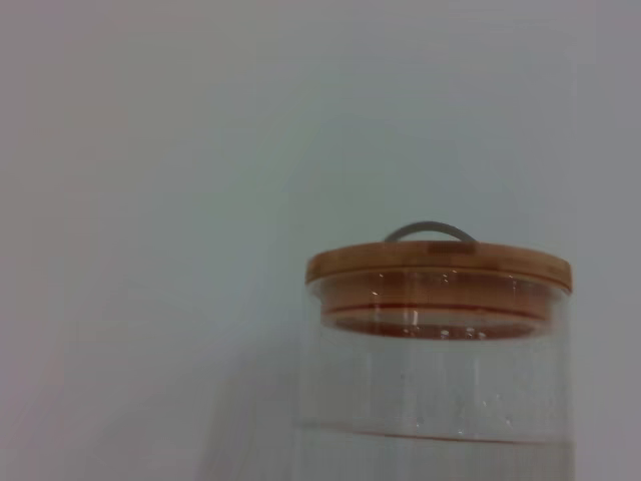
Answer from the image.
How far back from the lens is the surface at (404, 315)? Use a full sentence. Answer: The camera sees the surface at (404, 315) at a depth of 29.3 centimeters.
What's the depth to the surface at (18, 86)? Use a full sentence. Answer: The camera is separated from the surface at (18, 86) by 45.0 centimeters.
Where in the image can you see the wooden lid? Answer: (438, 265)
